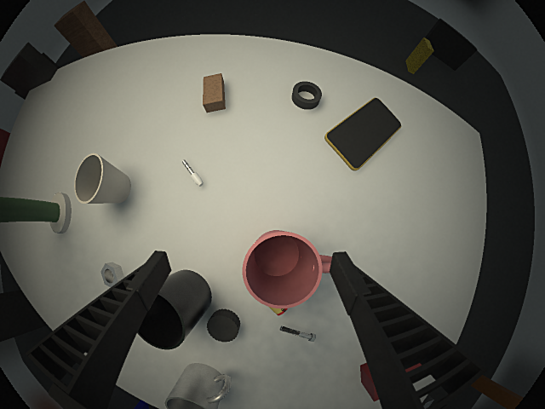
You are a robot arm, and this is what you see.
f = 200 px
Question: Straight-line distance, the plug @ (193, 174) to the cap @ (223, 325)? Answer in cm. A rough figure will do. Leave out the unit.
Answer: 22

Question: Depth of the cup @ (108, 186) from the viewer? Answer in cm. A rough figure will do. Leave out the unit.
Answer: 21

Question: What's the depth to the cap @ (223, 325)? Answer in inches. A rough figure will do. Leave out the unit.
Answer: 9

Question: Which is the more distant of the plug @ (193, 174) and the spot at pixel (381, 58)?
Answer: spot at pixel (381, 58)

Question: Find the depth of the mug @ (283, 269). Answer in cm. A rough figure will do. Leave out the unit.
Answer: 26

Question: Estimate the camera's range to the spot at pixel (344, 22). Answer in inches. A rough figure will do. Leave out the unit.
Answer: 50

